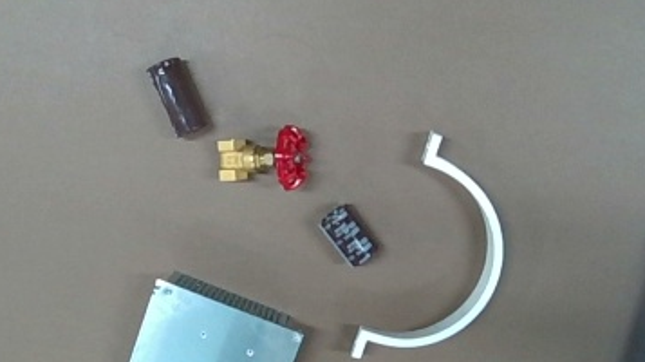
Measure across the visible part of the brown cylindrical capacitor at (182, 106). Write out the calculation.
True size ≈ 6.2 cm
Endpoints: (164, 60), (193, 132)
Apparent size = sqrt((193 - 164)^2 + (132 - 60)^2) = 78 px
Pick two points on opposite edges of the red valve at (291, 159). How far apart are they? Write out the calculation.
True size ≈ 5.0 cm
Endpoints: (288, 125), (295, 188)
Apparent size = sqrt((295 - 288)^2 + (188 - 125)^2) = 63 px
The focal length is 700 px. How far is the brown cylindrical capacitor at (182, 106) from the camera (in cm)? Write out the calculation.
Distance = focal length * true size / apparent size = 700 * 6.2 / 78 = 55.6 cm
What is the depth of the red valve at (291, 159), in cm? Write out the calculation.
Distance = focal length * true size / apparent size = 700 * 5.0 / 63 = 55.6 cm
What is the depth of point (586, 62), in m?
0.56
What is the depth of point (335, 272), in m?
0.60
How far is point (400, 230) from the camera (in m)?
0.59
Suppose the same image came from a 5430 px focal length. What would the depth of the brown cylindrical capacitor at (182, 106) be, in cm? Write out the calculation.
Distance = focal length * true size / apparent size = 5430 * 6.2 / 78 = 431.6 cm
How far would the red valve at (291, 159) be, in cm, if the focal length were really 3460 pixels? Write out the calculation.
Distance = focal length * true size / apparent size = 3460 * 5.0 / 63 = 274.6 cm
